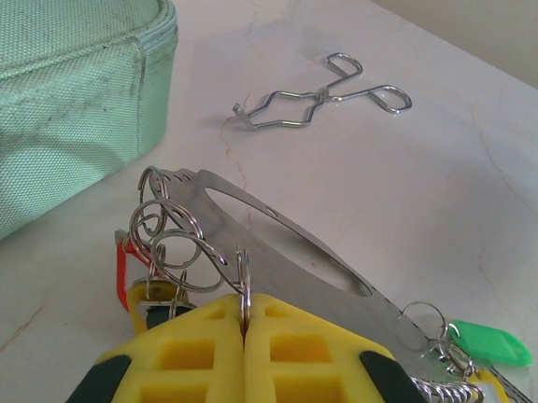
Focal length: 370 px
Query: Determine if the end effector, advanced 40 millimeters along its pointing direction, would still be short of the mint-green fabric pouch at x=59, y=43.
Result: Yes.
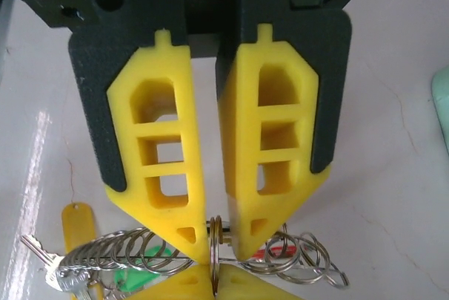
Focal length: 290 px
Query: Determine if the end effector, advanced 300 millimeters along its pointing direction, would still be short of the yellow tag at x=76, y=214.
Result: No.
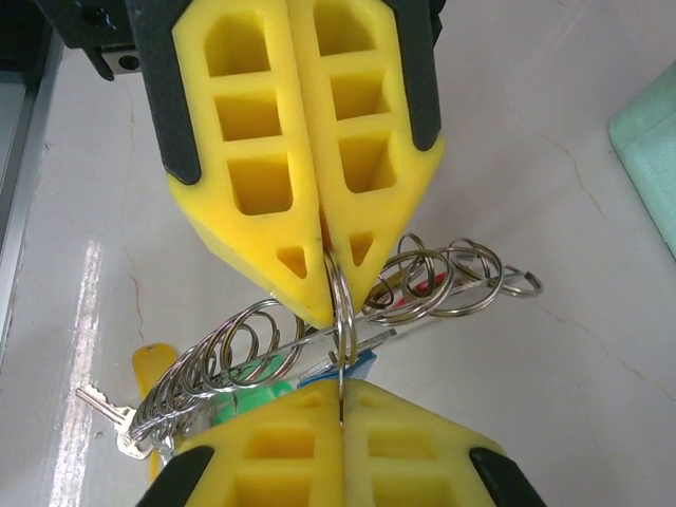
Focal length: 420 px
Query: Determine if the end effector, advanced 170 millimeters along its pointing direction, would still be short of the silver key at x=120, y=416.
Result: No.
